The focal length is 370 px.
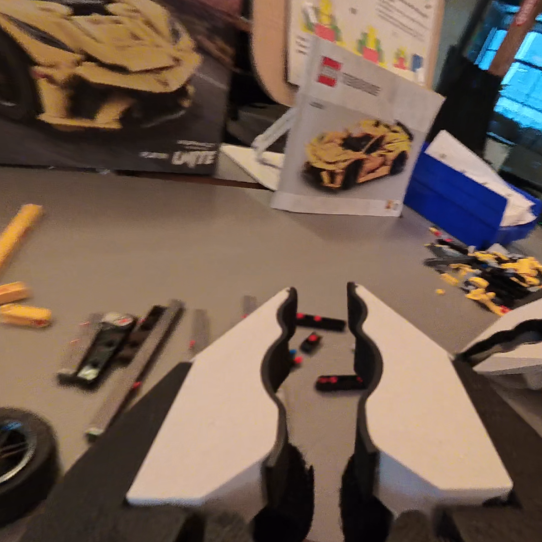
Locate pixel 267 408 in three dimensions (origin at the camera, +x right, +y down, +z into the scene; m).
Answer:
(0.000, 0.031, 0.078)

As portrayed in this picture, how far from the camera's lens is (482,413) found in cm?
7.0

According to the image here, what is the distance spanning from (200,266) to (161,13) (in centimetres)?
24.7

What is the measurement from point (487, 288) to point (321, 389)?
1.155 feet

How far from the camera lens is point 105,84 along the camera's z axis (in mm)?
403

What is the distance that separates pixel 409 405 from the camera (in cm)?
7.4

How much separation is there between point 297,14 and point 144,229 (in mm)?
312

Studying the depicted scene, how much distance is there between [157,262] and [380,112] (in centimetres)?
37.2

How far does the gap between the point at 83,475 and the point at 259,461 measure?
0.032 m

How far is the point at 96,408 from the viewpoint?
7.80 inches

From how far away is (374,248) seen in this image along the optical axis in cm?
49.6

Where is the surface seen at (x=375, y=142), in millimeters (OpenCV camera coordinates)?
(153, -179, 538)

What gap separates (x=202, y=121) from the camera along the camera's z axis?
1.575 feet

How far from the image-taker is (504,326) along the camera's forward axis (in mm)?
310

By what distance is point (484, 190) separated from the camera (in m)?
0.597

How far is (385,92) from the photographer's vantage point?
0.503 meters

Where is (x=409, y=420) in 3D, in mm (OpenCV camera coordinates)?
(30, 32, 70)
